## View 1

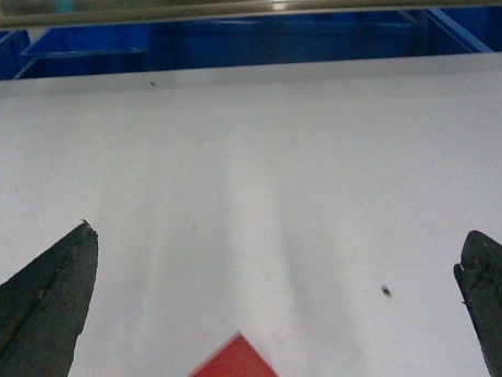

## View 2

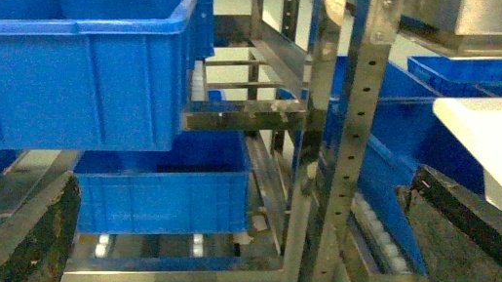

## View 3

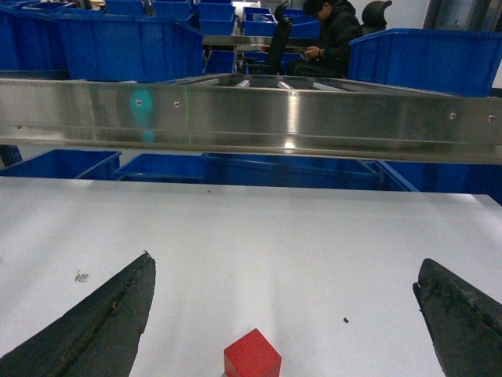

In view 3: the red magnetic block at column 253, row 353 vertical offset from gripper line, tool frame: Down 6.5 inches.
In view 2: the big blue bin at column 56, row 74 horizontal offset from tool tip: Left 7.4 inches.
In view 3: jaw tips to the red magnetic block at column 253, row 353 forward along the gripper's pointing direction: 3.0 inches.
